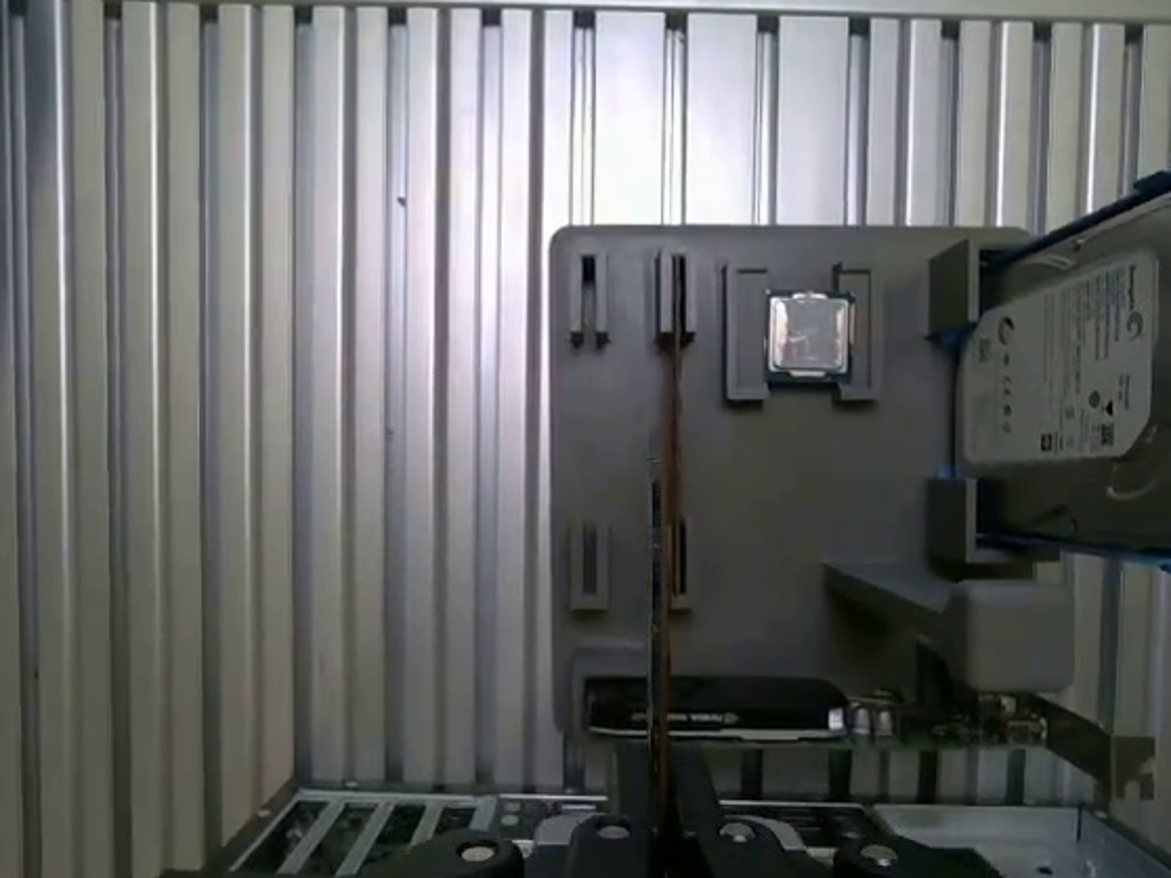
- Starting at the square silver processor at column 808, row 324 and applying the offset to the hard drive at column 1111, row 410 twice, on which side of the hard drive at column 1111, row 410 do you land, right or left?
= right
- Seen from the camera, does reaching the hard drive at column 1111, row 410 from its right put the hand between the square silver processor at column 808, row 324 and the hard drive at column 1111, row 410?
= no
